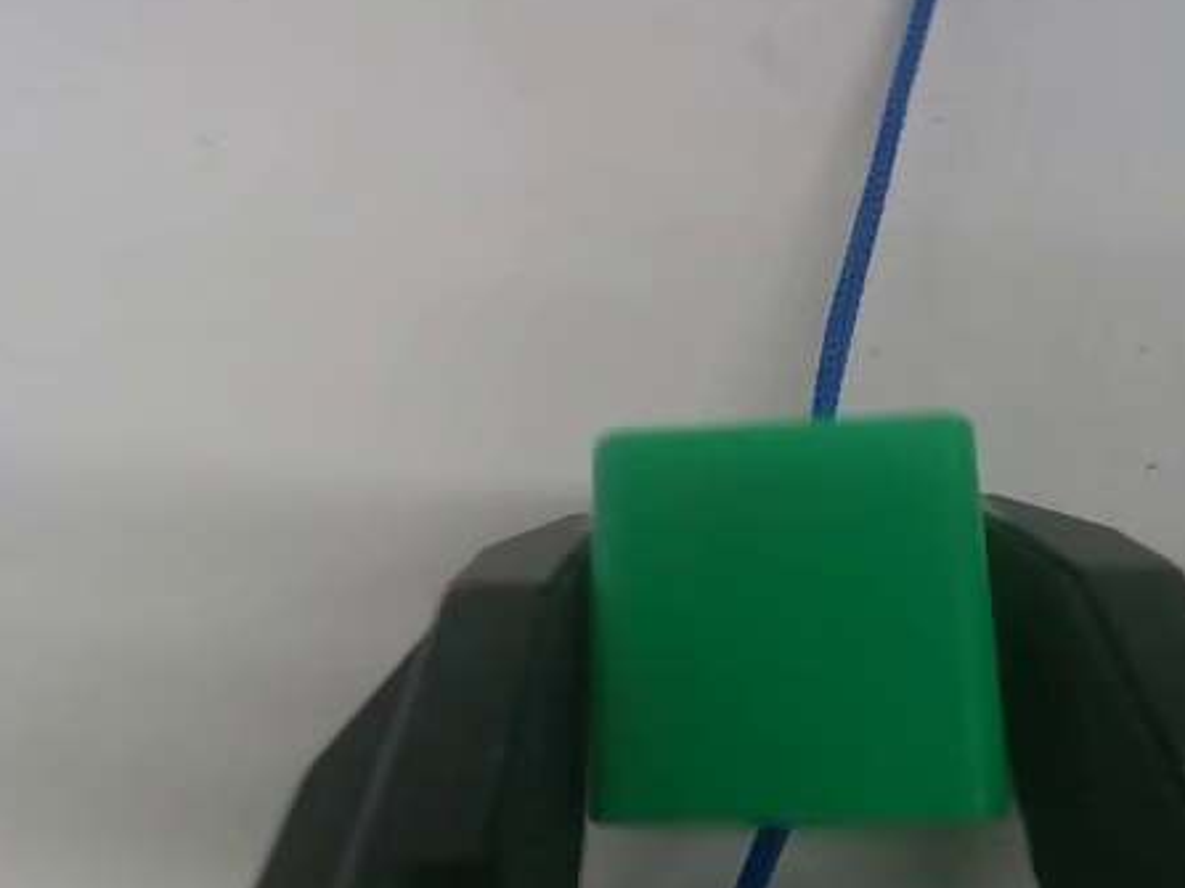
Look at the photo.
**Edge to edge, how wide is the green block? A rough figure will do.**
3 centimeters

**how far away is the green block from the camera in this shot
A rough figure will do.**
8 centimeters

